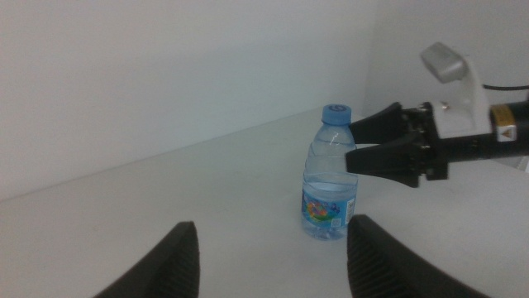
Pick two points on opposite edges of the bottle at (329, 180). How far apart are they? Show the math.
Real size ~ 17.0 cm
Edge pixels: (326, 239), (335, 104)
Size in pixels = sqrt((335 - 326)**2 + (239 - 104)**2) = 135 px
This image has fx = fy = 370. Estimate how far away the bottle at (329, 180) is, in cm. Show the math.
Depth = focal length * real size / size in pixels = 370 * 17.0 / 135 = 46.6 cm
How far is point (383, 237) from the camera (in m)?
0.100
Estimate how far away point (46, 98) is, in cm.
53.3
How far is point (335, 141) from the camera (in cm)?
42.1
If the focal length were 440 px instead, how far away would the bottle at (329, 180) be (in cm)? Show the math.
Depth = focal length * real size / size in pixels = 440 * 17.0 / 135 = 55.4 cm
